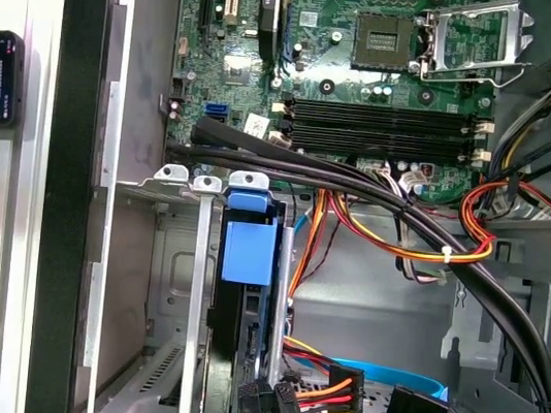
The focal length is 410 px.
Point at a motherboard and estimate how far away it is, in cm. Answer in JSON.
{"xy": [308, 68], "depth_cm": 31.2}
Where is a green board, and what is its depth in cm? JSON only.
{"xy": [319, 17], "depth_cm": 31.1}
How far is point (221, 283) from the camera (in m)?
0.180
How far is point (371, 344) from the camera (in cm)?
32.8
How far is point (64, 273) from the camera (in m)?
0.165
